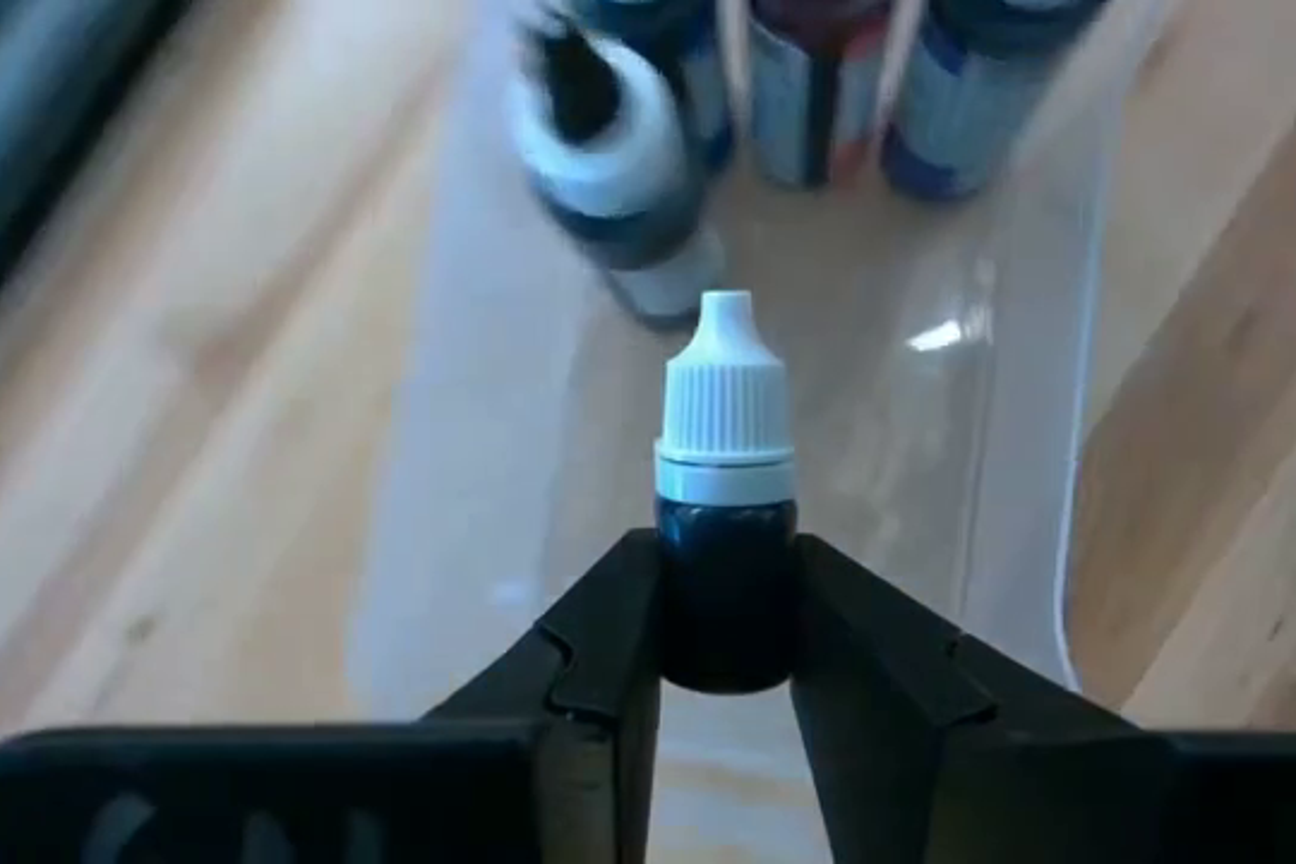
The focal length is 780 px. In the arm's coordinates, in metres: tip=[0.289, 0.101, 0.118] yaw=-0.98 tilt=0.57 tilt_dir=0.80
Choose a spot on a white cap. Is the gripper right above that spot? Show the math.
White cap: pixel (728, 411)
Spot straight below the gripper: (737, 576)
Gap right in the image ≈ 0.000 m
Gap up in the image ≈ 0.018 m
Image right, in the arm's axes = (cos(yaw), sin(yaw)) = (cos(-0.98), sin(-0.98)) = (0.557, -0.830)
Image up, in the arm's axes = (-sin(yaw), cos(yaw)) = (0.830, 0.557)
Move = gap right × image right + gap up × image up = 0.000 × (0.557, -0.830) + 0.018 × (0.830, 0.557) = (0.015, 0.010) m
Target = tip + move = (0.289, 0.101) + (0.015, 0.010) = (0.304, 0.111) m
Distance to move = √(0.015² + 0.010²) = 0.018 m
Lined up (within 0.02 m)? 0.018 < 0.02, so yes
